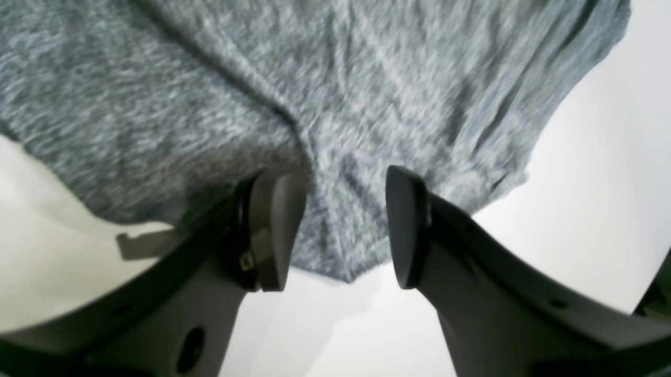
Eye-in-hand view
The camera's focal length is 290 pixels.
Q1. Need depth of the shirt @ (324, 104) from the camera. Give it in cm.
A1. 14 centimetres

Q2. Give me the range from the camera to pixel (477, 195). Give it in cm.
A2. 18 centimetres

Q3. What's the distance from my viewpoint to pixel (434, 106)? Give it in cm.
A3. 16 centimetres

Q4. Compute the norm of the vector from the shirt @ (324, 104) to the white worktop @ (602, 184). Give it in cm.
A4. 25 centimetres

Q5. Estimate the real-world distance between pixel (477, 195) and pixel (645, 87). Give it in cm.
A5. 19 centimetres

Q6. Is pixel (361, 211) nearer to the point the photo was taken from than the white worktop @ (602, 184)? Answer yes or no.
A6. yes

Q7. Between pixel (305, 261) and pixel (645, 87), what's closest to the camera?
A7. pixel (305, 261)

